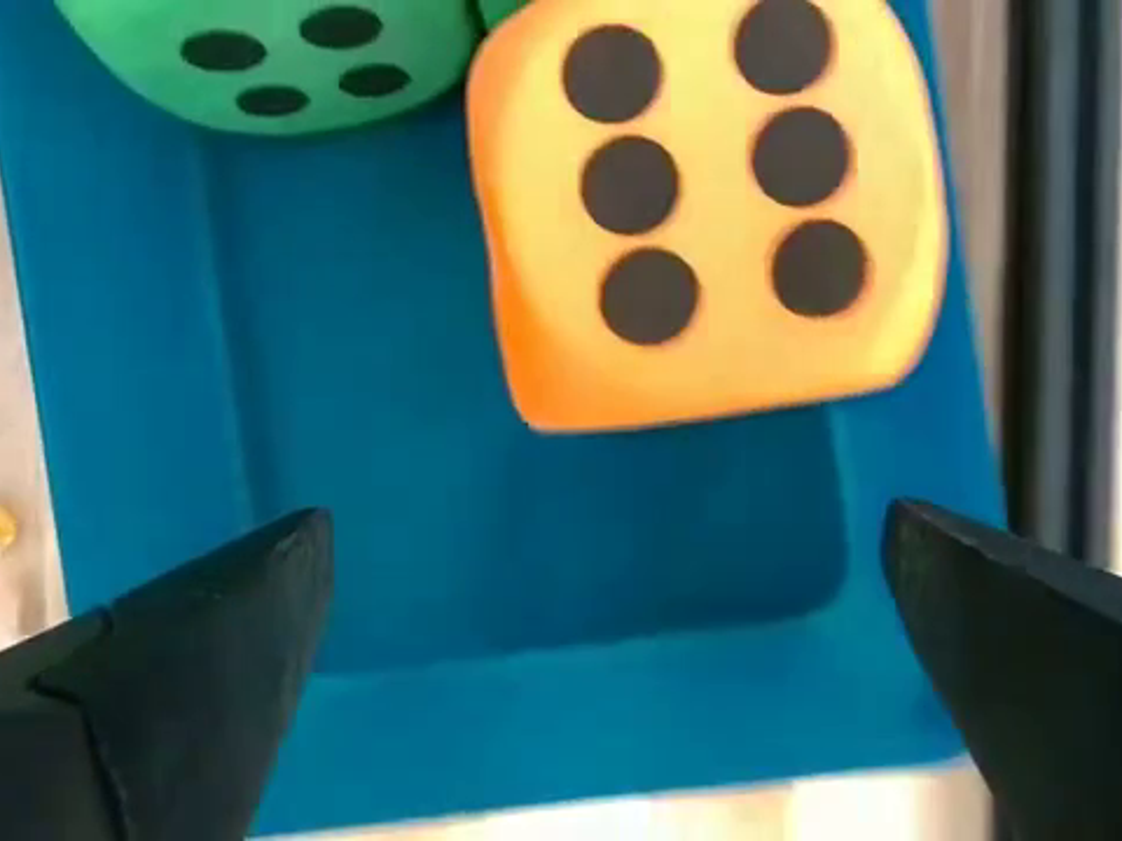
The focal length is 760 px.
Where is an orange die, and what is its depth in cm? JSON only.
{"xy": [711, 197], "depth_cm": 12.7}
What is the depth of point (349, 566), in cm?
21.7
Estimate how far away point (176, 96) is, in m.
0.175
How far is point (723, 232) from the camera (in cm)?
12.7
